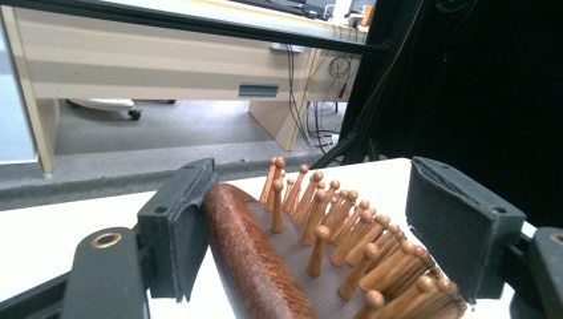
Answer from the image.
Let me know the depth of the point at (379, 209).
1) 81.4 cm 2) 169.0 cm 3) 18.9 cm 4) 39.2 cm
Answer: 4)
From the camera, how far is the point at (96, 227)?
1) 28.4 cm 2) 14.6 cm
Answer: 1)
Tell me the distance from the camera to the point at (80, 217).
1) 41.9 cm 2) 60.3 cm 3) 29.1 cm 4) 20.2 cm
Answer: 3)
